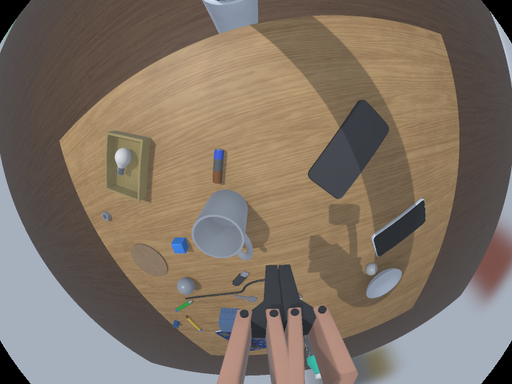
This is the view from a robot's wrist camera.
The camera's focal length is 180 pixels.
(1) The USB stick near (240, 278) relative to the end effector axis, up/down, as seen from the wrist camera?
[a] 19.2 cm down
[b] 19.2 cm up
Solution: [a]
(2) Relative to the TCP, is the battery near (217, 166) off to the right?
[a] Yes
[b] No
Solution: [b]
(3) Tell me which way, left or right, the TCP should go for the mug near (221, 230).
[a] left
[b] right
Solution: [a]
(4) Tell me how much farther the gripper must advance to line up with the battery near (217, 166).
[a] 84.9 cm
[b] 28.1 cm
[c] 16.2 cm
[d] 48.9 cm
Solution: [c]
